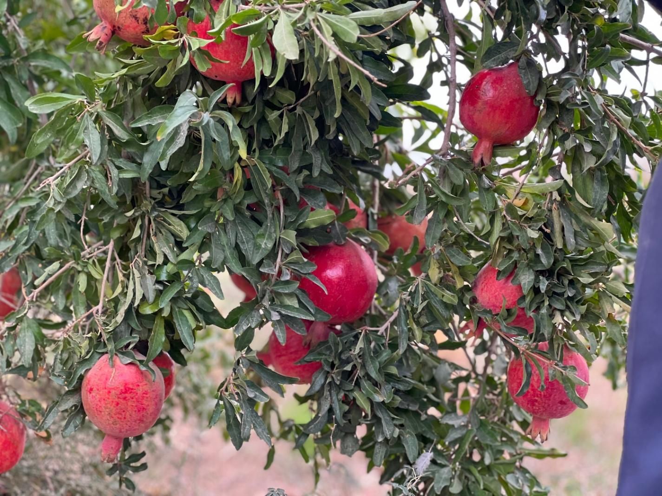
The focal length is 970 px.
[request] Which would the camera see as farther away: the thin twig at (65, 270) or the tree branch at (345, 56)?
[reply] the thin twig
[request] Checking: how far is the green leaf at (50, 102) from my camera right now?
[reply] 96.6 centimeters
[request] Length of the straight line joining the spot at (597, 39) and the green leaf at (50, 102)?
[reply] 54.5 centimeters
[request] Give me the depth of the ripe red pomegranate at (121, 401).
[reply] 97.1 centimeters
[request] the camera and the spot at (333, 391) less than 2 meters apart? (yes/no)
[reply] yes
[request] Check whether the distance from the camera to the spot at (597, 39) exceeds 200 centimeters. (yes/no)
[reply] no
